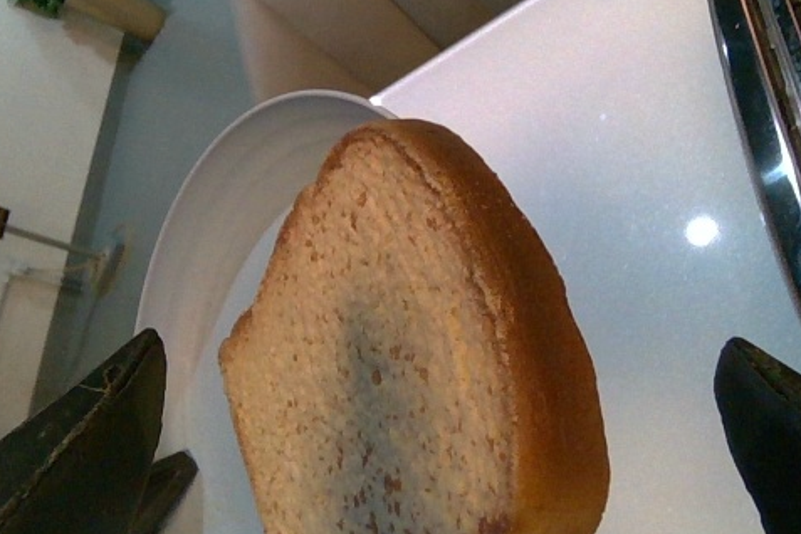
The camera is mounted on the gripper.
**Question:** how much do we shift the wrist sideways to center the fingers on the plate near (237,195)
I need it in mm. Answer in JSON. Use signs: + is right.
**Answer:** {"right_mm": -66}

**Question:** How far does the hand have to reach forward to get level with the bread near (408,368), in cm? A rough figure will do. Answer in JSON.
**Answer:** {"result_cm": 2}

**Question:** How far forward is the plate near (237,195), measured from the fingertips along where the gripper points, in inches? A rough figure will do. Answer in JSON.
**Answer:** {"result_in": 6}

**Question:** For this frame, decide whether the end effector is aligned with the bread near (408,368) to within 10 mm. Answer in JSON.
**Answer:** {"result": false}

